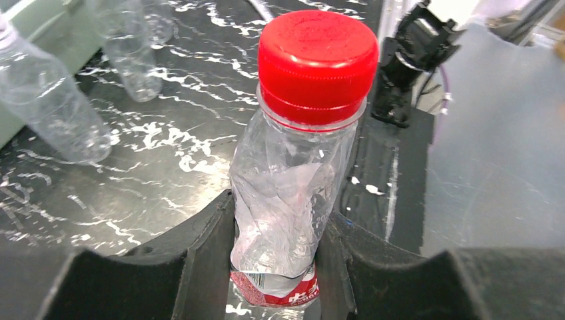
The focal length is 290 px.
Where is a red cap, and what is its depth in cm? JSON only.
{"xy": [313, 60], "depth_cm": 6.5}
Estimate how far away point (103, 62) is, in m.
0.45
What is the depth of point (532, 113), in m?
0.56
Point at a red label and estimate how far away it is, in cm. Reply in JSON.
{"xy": [283, 296], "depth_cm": 12.5}
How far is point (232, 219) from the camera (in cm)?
12.8
